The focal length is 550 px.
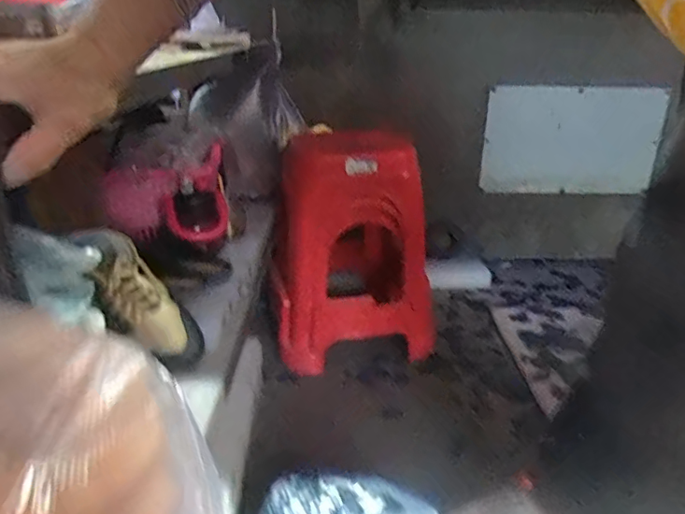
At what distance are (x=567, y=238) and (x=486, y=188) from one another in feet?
1.184

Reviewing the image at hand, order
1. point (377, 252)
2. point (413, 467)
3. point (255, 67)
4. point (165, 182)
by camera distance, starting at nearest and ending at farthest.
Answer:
point (413, 467) < point (165, 182) < point (255, 67) < point (377, 252)

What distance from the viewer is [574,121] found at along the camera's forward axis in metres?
1.663

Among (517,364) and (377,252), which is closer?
(517,364)

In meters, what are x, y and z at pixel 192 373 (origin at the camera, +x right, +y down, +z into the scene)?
(-0.227, 0.176, 0.827)

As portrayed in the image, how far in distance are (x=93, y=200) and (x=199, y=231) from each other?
0.214 m

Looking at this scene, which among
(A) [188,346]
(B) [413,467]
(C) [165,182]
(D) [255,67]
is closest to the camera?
(A) [188,346]

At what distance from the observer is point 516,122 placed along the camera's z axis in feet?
5.306

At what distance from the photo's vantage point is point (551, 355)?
52.47 inches

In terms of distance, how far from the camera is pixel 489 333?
1.480 meters

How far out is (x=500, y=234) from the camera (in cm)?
173.0

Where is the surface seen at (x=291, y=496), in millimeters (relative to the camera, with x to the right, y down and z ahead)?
(-73, 343, 782)

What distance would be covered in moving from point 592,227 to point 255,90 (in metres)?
1.151

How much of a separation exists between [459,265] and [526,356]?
43.1 centimetres

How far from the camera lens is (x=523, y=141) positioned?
163.3 centimetres

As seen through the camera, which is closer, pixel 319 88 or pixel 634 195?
pixel 319 88

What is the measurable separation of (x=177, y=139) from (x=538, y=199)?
3.621 feet

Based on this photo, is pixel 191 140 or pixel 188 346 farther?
pixel 191 140

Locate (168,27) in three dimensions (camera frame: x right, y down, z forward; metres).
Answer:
(-0.121, -0.160, 0.382)

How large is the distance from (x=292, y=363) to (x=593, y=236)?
1116 millimetres

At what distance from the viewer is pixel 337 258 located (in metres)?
1.504

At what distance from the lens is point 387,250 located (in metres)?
1.568

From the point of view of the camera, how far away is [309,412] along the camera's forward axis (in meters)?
1.209
